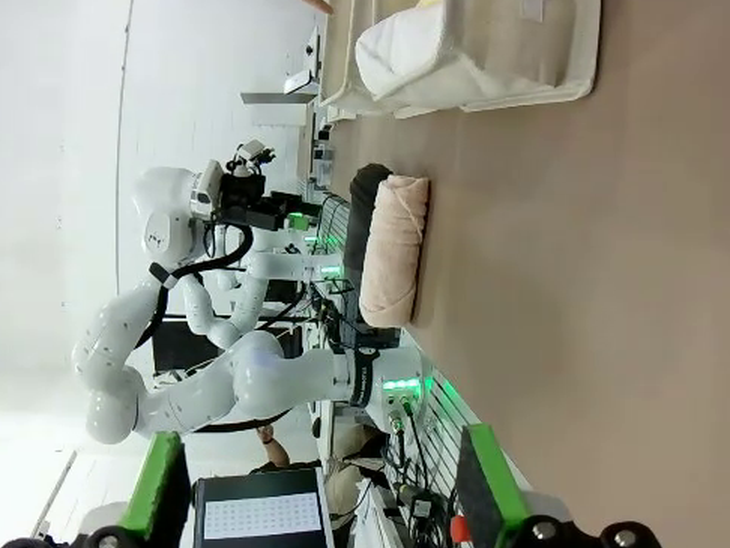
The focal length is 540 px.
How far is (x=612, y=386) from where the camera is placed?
0.346m

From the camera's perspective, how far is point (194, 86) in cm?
467.2

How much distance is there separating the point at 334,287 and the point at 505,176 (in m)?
1.868

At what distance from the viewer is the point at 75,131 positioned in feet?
14.168

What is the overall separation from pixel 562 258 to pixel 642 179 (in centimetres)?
11.0

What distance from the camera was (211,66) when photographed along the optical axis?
4689mm

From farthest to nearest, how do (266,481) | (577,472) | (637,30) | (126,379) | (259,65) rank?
(259,65) → (266,481) → (126,379) → (577,472) → (637,30)

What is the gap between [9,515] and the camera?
2744 millimetres

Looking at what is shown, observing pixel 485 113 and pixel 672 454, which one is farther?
pixel 485 113

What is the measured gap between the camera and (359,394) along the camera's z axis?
113.4cm

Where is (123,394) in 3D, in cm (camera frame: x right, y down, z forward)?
(-45.7, 22.5, 94.8)

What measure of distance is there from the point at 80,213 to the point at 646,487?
5045 millimetres

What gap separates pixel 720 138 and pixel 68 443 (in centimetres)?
445.1

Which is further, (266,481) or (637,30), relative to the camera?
(266,481)

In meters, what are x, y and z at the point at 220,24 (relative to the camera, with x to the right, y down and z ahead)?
(-1.316, -2.360, 4.639)

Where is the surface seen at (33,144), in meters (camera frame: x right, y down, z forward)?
(-2.939, -1.215, 4.182)

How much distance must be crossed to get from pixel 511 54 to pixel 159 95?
4.869 meters

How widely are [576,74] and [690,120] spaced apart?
0.399ft

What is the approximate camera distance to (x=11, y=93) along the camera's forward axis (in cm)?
400.6

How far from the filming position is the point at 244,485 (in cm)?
143.1

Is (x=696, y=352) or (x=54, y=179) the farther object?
(x=54, y=179)

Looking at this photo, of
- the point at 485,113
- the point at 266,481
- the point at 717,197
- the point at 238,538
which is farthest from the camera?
the point at 266,481

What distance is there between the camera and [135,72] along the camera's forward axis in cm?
443.9
